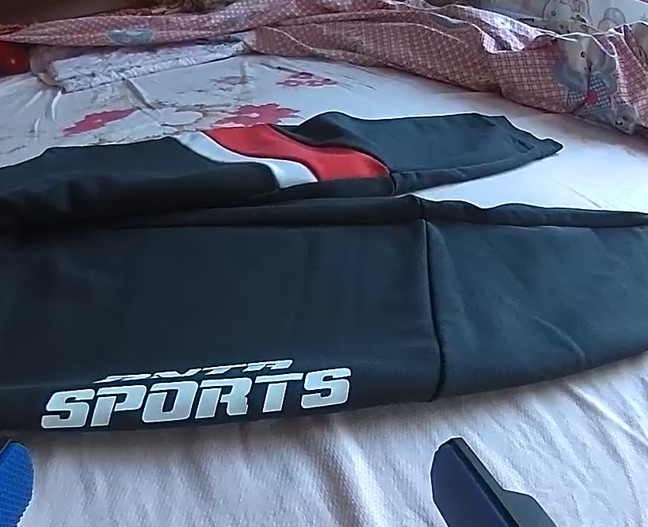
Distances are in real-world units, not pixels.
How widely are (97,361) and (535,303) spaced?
0.27 meters

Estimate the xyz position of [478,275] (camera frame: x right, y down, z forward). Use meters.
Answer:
(0.105, 0.006, 0.321)

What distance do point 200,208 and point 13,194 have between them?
0.15 meters

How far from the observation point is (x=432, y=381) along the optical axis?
9.04 inches

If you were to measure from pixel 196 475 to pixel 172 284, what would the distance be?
13.6 centimetres

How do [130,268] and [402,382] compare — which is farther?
[130,268]

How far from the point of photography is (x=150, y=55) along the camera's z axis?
3.308 ft

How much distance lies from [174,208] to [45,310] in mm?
133

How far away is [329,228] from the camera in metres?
0.36

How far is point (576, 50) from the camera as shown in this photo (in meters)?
0.69

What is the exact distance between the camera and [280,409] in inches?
8.24

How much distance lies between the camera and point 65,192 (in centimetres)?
33.5

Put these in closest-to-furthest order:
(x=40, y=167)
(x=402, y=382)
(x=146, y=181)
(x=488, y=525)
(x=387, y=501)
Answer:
(x=488, y=525) < (x=387, y=501) < (x=402, y=382) < (x=146, y=181) < (x=40, y=167)

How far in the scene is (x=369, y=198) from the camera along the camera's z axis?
38.6cm

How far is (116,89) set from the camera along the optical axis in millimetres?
789

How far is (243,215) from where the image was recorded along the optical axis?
36.4 cm

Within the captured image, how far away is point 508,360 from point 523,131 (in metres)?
0.48

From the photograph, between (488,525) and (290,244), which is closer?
(488,525)

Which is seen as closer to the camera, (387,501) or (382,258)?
(387,501)

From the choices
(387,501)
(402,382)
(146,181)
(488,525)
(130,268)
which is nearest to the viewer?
(488,525)

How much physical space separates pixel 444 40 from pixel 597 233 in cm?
59.8

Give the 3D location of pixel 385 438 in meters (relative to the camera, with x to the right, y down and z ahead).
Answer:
(0.031, 0.081, 0.220)

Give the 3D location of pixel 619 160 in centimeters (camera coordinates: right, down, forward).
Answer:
(43.0, -15.3, 59.9)
